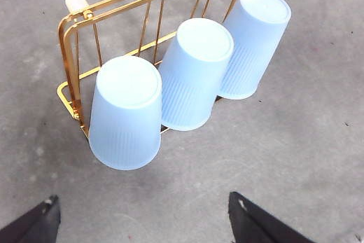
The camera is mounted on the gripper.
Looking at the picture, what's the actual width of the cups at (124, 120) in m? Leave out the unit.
0.060
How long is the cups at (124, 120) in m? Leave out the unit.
0.108
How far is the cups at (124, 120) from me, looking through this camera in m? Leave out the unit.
0.253
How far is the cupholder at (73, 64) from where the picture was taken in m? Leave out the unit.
0.305
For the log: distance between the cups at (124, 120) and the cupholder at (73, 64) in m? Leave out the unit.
0.092
